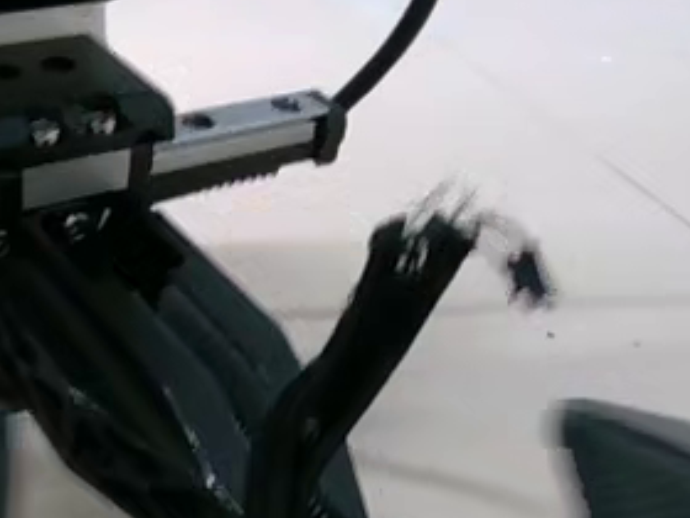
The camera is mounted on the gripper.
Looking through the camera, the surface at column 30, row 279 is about 14.2 centimetres away.
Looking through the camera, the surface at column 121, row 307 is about 14.1 centimetres away.
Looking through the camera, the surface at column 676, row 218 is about 39.8 centimetres away.
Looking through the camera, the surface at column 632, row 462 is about 8.9 centimetres away.
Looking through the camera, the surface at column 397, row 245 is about 9.9 centimetres away.
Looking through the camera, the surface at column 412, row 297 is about 9.9 centimetres away.
